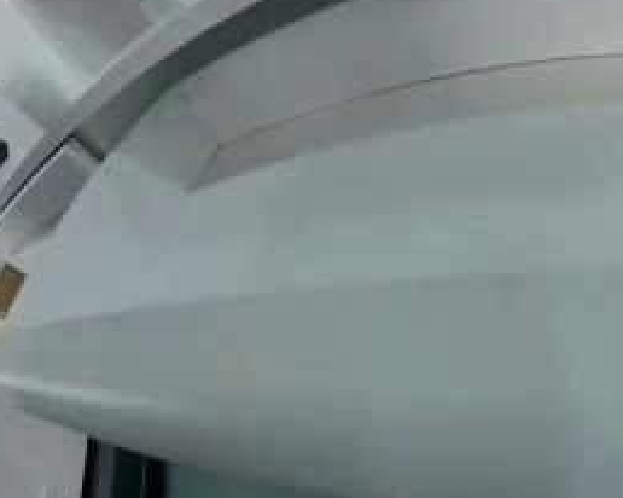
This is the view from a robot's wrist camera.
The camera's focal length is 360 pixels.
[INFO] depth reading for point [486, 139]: 206 mm
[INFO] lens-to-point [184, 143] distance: 354 mm
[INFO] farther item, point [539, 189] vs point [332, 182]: Point [332, 182]
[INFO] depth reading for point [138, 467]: 997 mm
